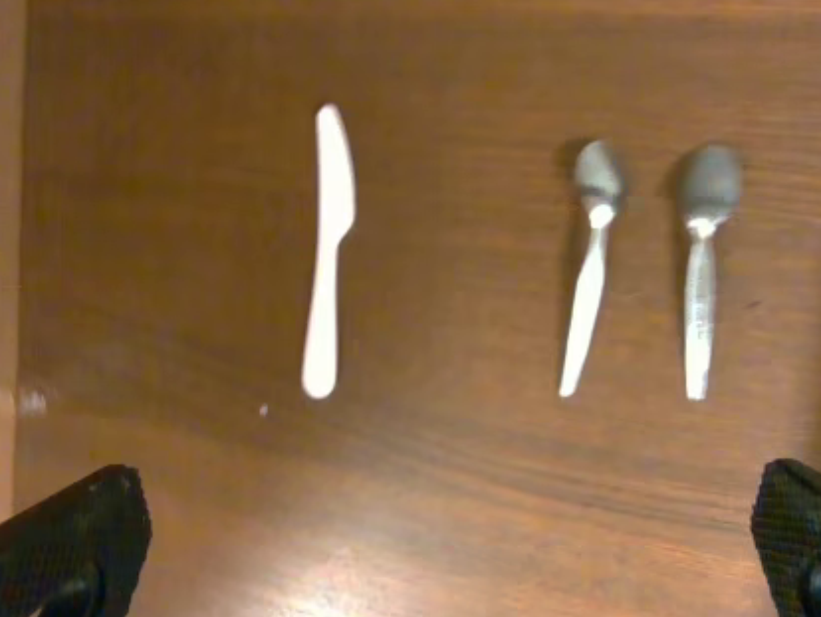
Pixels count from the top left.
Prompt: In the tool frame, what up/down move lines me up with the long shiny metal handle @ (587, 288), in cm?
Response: Down: 9 centimetres

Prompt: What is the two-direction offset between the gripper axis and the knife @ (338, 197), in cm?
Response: Left: 7 centimetres and down: 6 centimetres

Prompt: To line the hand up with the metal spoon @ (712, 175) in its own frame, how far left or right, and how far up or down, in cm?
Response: Right: 13 centimetres and down: 3 centimetres

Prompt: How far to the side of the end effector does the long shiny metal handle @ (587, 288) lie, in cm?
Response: Right: 7 centimetres

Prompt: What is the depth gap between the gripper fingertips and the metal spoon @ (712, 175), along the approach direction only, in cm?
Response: Approximately 25 centimetres

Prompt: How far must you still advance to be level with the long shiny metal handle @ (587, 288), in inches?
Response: Approximately 9 inches

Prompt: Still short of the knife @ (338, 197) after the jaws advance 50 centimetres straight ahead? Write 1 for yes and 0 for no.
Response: 0

